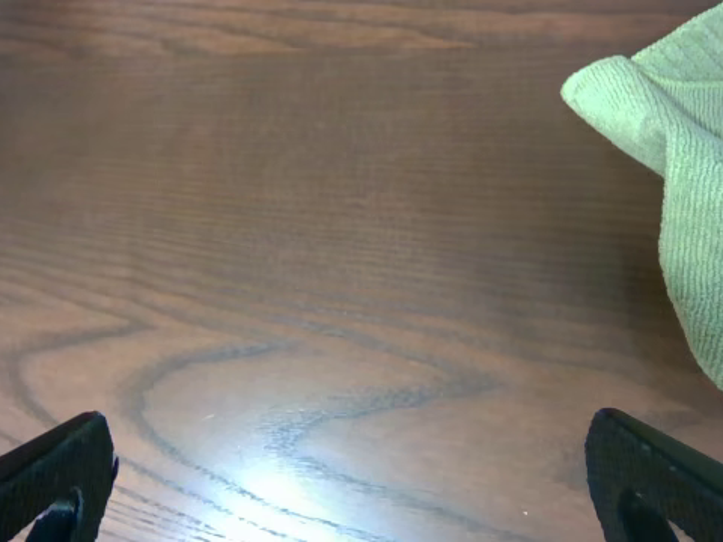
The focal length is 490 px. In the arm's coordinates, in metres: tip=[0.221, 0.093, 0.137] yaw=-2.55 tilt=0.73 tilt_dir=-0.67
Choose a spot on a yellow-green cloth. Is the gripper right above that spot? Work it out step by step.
Yellow-green cloth: at (710, 106)
Spot straight below the gripper: (426, 419)
Error right in the image ≈ 0.135 m
Error up in the image ≈ 0.138 m
Image right, in the arm's axes = (cos(yaw), sin(yaw)) = (cos(-2.55), sin(-2.55)) = (-0.830, -0.558)
Image up, in the arm's axes = (-sin(yaw), cos(yaw)) = (0.558, -0.830)
Move = error right × image right + error up × image up = 0.135 × (-0.830, -0.558) + 0.138 × (0.558, -0.830) = (-0.035, -0.190) m
Target = tip + move = (0.221, 0.093) + (-0.035, -0.190) = (0.186, -0.097) m
Length of the move = √((-0.035)² + (-0.190)²) = 0.193 m
Lined up (within 0.02 m)? 0.193 ≥ 0.02, so no
